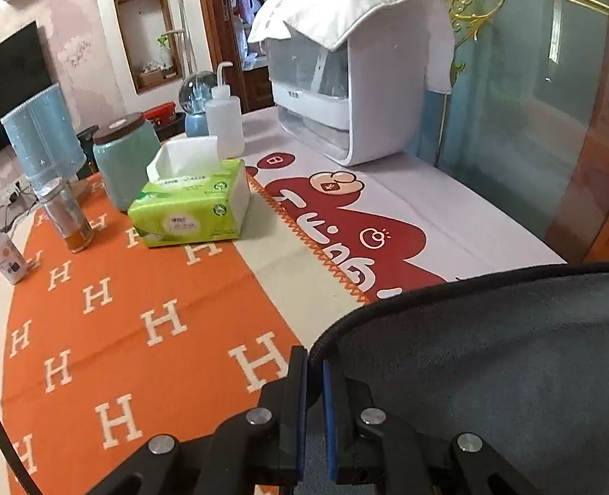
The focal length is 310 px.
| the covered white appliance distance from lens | 35.8 centimeters |
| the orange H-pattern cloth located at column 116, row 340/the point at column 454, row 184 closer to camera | the orange H-pattern cloth located at column 116, row 340 |
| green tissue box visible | true |
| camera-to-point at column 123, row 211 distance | 45.2 centimeters |
